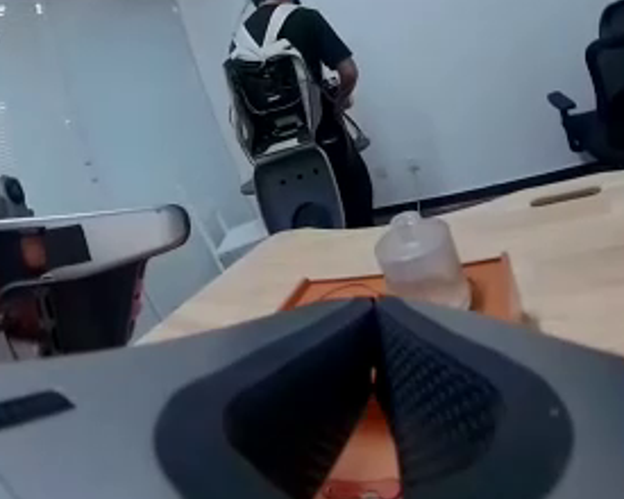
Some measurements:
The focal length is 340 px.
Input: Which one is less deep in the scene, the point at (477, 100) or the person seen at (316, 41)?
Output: The person seen at (316, 41).
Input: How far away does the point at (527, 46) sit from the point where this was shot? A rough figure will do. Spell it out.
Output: Five feet.
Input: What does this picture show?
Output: A dark gripper is in front of a light wooden table holding a translucent container and an orange tray, with a person wearing equipment on their back standing near the wall behind it.
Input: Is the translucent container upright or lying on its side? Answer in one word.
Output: Upright
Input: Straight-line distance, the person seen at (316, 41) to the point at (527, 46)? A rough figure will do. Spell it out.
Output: Four feet.
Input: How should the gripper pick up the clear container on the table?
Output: Grip it gently around its sides and keep it level so that anything inside doesn't spill.
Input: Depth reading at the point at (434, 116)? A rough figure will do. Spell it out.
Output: Seven feet.
